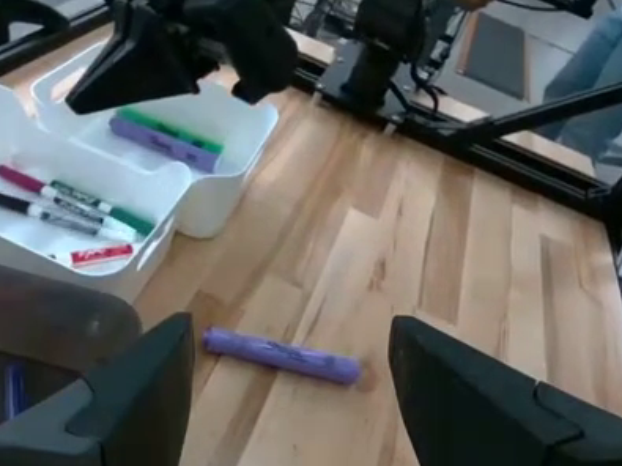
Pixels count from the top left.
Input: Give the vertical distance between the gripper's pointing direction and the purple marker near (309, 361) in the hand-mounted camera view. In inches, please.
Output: down: 6.0 in
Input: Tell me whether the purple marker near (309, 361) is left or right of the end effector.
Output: right
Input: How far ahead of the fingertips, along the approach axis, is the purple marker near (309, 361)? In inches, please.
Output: 9.4 in
